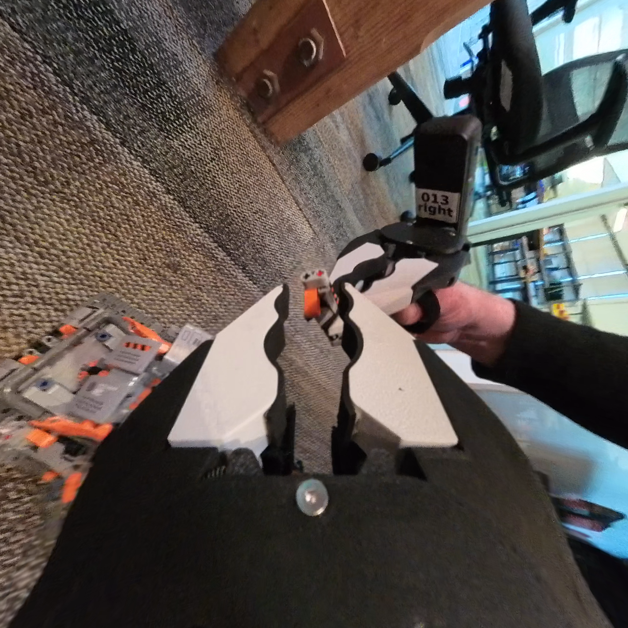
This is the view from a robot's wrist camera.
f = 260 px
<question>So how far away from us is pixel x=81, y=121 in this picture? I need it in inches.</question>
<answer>12.5 inches.</answer>
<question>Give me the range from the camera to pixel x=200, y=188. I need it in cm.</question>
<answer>43.5 centimetres.</answer>
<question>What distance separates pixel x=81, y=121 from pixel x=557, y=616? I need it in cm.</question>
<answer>50.3 centimetres.</answer>
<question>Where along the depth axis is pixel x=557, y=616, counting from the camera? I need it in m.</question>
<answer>0.037 metres.</answer>
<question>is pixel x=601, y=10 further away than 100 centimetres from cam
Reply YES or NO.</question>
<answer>YES.</answer>
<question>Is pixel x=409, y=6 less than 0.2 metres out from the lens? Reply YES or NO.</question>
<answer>NO.</answer>
